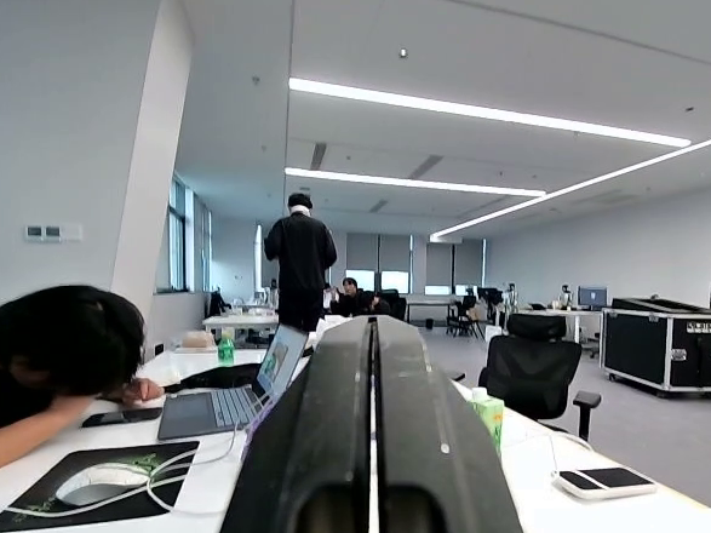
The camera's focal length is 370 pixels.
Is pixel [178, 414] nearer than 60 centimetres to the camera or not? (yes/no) no
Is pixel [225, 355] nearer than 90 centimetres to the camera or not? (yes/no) no
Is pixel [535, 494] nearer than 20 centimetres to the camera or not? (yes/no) no
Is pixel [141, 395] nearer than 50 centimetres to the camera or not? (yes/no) no
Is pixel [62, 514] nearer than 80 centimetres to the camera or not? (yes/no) yes
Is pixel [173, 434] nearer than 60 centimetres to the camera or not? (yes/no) no
